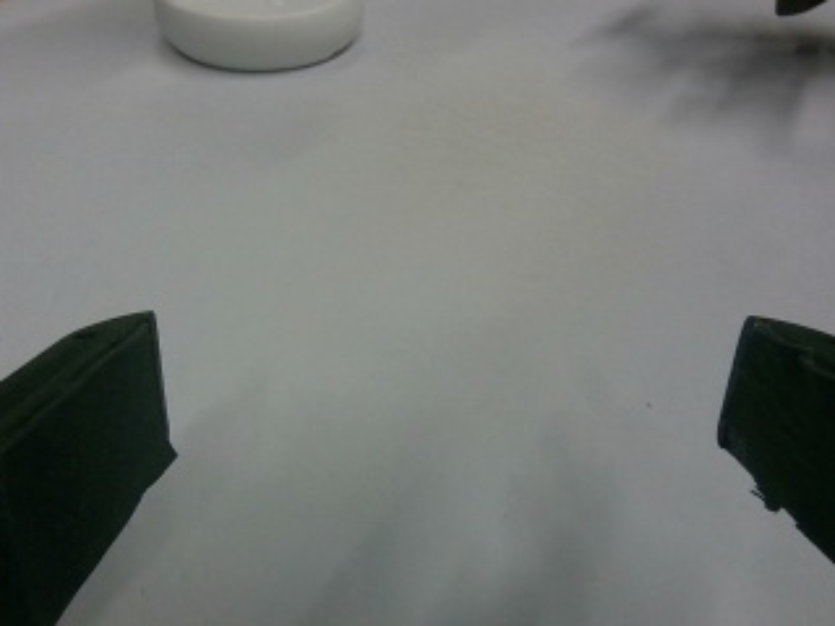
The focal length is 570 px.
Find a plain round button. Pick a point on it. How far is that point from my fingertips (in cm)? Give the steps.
Where the fingertips would meet: pixel (440, 345), depth: about 11.2 cm
Plain round button: pixel (251, 35), depth: about 28.9 cm
Ahead = object depth - fingertip depth = 28.9 - 11.2 = 17.7 cm
Right of the fingertips: about -8.0 cm
Down from the fingertips: about -14.9 cm
Straight-line distance = sqrt(ahead^2 + right^2 + down^2) = sqrt(17.7^2 + (-8.0)^2 + (-14.9)^2) = 24.5 cm
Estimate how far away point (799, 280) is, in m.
0.21
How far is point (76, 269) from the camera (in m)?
0.20
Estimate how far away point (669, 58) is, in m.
0.34
